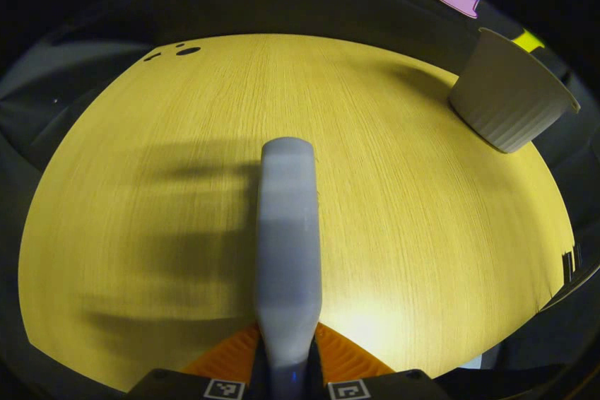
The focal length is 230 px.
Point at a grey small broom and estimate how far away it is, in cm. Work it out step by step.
Position in the image: (287, 233)
Edges: (256, 305), (321, 305)
Apparent size = 321 − 256 = 65 px
True size ≈ 3.1 cm
Depth = focal length × true size ÷ apparent size = 230 × 3.1 ÷ 65 = 11.0 cm
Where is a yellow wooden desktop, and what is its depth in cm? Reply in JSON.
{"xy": [416, 247], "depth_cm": 17.0}
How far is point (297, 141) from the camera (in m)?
0.134
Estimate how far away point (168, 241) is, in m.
0.158
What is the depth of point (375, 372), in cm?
7.2
